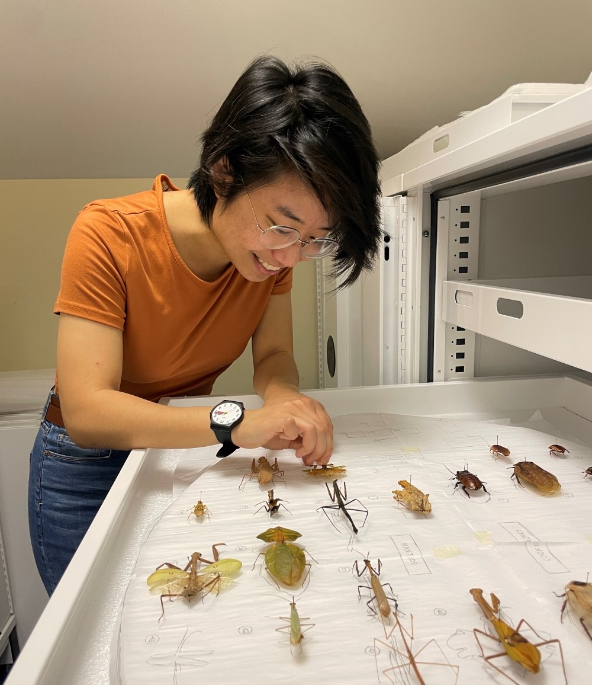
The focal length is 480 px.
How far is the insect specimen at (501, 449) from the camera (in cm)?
80.7
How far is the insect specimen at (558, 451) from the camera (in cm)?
81.7
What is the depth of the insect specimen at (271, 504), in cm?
66.7
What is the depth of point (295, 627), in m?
0.451
